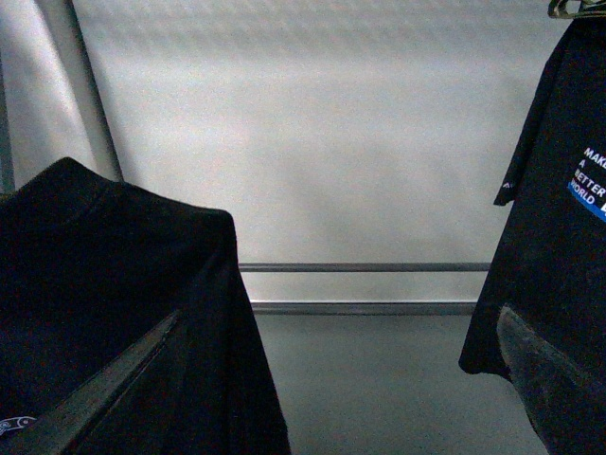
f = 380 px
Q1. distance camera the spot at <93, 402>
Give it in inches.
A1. 2.7 in

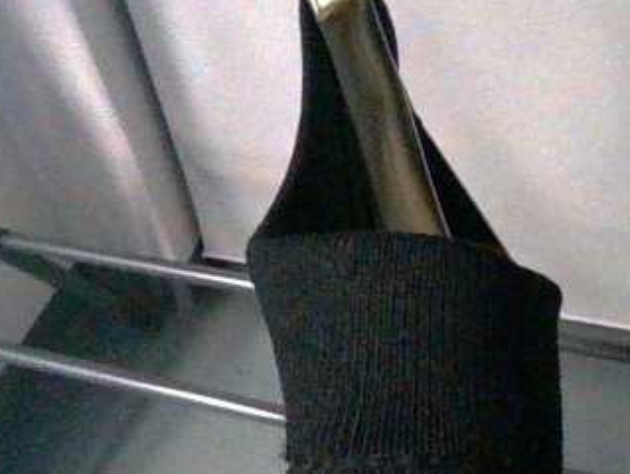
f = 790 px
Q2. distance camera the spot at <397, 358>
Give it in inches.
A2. 2.8 in

